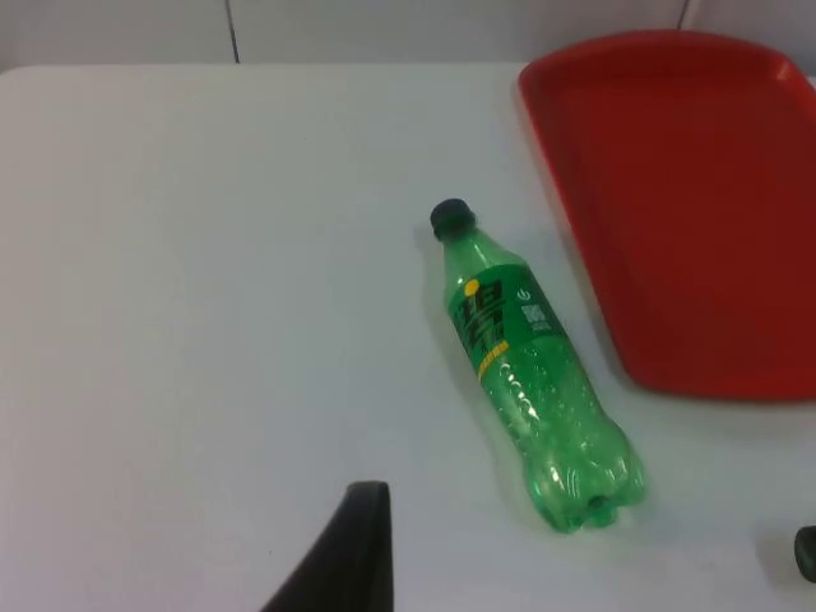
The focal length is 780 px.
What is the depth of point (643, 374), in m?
0.497
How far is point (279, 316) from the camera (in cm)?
52.9
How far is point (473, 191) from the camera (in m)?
0.610
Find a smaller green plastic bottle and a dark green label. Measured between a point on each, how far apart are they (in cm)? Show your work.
Smaller green plastic bottle: pixel (529, 372), depth ≈ 44.6 cm
Dark green label: pixel (500, 323), depth ≈ 46.1 cm
Difference in the image plane ≈ 3.2 cm
Depth difference = 46.1 − 44.6 = 1.5 cm
Distance = √(difference in the image plane² + depth difference²) = √(3.2² + 1.5²) = 3.5 cm
